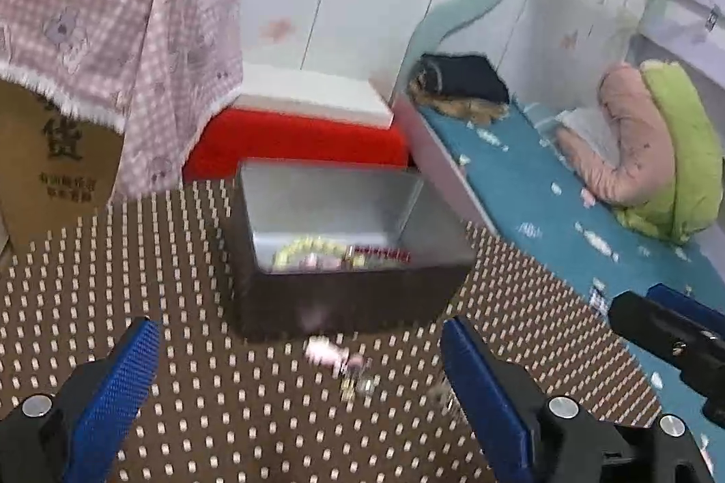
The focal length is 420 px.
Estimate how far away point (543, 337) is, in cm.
29.9
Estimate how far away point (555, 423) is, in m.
0.063
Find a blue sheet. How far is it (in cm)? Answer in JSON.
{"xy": [527, 188], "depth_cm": 112.6}
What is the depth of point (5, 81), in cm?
69.5
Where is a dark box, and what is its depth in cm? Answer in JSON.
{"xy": [280, 200], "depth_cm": 30.1}
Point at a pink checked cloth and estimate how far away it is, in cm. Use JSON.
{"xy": [114, 16], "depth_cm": 61.1}
